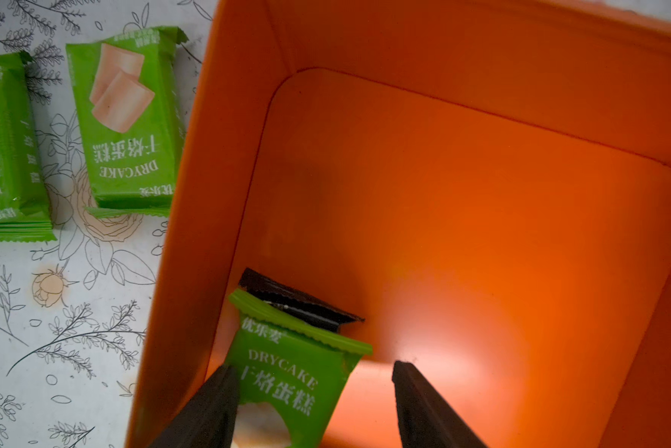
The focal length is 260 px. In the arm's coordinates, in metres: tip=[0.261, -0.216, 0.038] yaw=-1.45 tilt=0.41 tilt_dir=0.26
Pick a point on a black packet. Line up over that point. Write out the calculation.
Black packet: at (297, 306)
Where the gripper would land: (309, 373)
Offset right in the picture ≈ -0.006 m
Offset up in the picture ≈ 0.020 m
Picture right, in the arm's axes = (cos(yaw), sin(yaw)) = (cos(-1.45), sin(-1.45)) = (0.121, -0.993)
Picture up, in the arm's axes = (-sin(yaw), cos(yaw)) = (0.993, 0.121)
Move = offset right × picture right + offset up × picture up = -0.006 × (0.121, -0.993) + 0.020 × (0.993, 0.121) = (0.019, 0.008) m
New position = tip + move = (0.261, -0.216) + (0.019, 0.008) = (0.280, -0.208) m
Distance to move = √(0.019² + 0.008²) = 0.021 m
Lined up already (within 0.02 m)? 0.021 ≥ 0.02, so no
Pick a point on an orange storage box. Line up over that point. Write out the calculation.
Orange storage box: at (455, 205)
Where the gripper would land: (309, 373)
Offset right in the picture ≈ 0.064 m
Offset up in the picture ≈ 0.059 m
Picture right, in the arm's axes = (cos(yaw), sin(yaw)) = (cos(-1.45), sin(-1.45)) = (0.121, -0.993)
Picture up, in the arm's axes = (-sin(yaw), cos(yaw)) = (0.993, 0.121)
Move = offset right × picture right + offset up × picture up = 0.064 × (0.121, -0.993) + 0.059 × (0.993, 0.121) = (0.066, -0.056) m
New position = tip + move = (0.261, -0.216) + (0.066, -0.056) = (0.327, -0.272) m
Distance to move = √(0.066² + (-0.056)²) = 0.087 m
Lined up already (within 0.02 m)? 0.087 ≥ 0.02, so no
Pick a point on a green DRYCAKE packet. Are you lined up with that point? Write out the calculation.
Green DRYCAKE packet: at (297, 352)
Where the gripper would land: (309, 373)
Offset right in the picture ≈ -0.004 m
Offset up in the picture ≈ 0.011 m
Picture right, in the arm's axes = (cos(yaw), sin(yaw)) = (cos(-1.45), sin(-1.45)) = (0.121, -0.993)
Picture up, in the arm's axes = (-sin(yaw), cos(yaw)) = (0.993, 0.121)
Move = offset right × picture right + offset up × picture up = -0.004 × (0.121, -0.993) + 0.011 × (0.993, 0.121) = (0.010, 0.005) m
New position = tip + move = (0.261, -0.216) + (0.010, 0.005) = (0.271, -0.211) m
Distance to move = √(0.010² + 0.005²) = 0.011 m
Lined up (within 0.02 m)? 0.011 < 0.02, so yes
